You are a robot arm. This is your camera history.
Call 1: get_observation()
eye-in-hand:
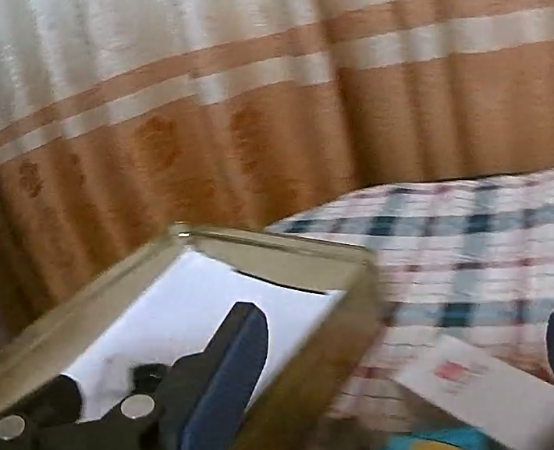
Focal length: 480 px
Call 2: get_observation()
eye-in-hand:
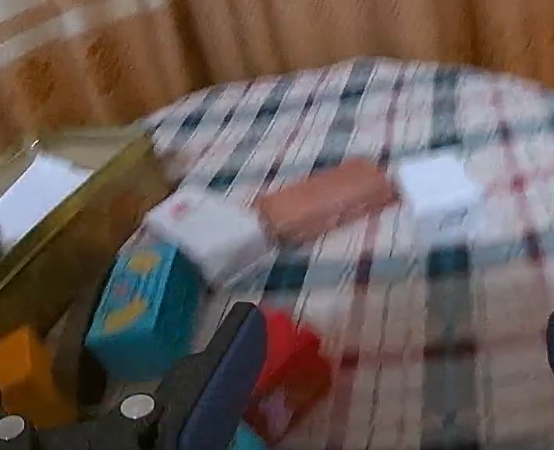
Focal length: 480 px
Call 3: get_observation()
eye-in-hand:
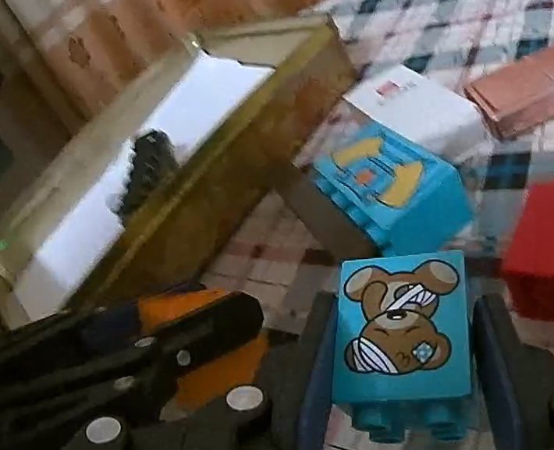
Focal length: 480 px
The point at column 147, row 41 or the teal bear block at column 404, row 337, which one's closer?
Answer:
teal bear block at column 404, row 337
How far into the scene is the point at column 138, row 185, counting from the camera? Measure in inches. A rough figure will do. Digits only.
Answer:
11
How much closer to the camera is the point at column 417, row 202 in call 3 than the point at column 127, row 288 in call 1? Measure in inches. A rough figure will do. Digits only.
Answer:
8
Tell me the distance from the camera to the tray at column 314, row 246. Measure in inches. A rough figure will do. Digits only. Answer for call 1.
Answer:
13
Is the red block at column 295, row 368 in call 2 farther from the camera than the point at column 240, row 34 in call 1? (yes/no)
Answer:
no
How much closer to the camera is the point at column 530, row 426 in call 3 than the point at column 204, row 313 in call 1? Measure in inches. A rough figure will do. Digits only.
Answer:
11
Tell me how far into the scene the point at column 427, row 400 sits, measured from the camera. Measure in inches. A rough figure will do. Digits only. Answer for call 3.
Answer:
4
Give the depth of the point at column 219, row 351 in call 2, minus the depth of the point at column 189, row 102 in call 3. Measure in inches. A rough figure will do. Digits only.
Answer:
-12
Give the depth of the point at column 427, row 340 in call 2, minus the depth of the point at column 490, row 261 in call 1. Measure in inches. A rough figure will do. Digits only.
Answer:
-5
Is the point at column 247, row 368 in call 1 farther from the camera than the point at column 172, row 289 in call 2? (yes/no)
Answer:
no
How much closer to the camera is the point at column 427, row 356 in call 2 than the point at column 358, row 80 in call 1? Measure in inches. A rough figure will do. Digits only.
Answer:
13
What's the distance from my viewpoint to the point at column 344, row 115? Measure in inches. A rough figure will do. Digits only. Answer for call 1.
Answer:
21
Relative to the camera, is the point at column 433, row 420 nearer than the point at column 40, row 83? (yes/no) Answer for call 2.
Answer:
yes
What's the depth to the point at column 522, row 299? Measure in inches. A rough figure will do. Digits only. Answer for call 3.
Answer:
6
